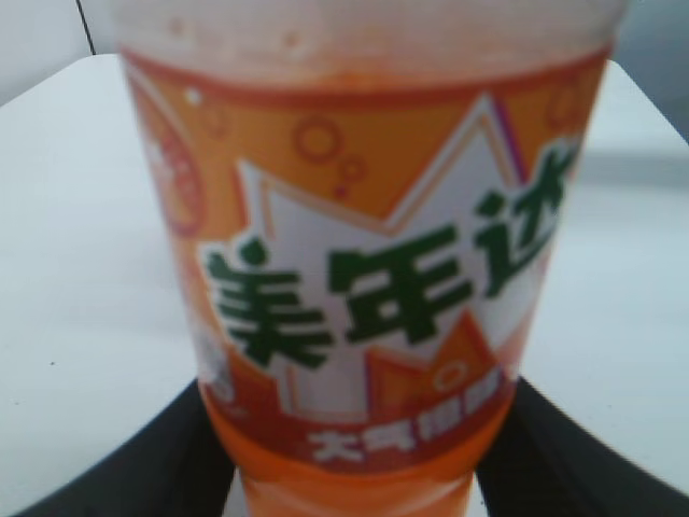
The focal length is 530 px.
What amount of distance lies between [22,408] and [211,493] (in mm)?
169

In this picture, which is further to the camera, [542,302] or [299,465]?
[542,302]

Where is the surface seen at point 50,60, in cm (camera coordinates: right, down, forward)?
(-32.9, -20.1, 59.8)

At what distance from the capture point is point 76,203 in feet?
1.17

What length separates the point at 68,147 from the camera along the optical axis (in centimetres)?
42.7

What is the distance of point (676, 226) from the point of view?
1.024ft

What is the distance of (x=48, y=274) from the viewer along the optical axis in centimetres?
29.5

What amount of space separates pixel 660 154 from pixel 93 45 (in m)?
0.62

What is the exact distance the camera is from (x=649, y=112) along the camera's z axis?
17.46 inches

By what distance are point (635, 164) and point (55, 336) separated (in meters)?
0.38

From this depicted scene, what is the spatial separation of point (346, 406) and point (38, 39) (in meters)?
0.65

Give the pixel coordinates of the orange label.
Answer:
[366, 291]

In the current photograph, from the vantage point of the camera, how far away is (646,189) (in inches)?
13.66

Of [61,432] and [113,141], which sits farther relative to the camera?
[113,141]

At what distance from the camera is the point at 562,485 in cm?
7.5

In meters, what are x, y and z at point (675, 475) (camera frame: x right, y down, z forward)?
(0.116, 0.083, 0.187)

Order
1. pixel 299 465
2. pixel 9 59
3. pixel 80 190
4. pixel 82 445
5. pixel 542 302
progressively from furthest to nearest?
pixel 9 59 > pixel 80 190 > pixel 542 302 > pixel 82 445 > pixel 299 465

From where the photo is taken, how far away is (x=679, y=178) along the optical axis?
1.172 feet
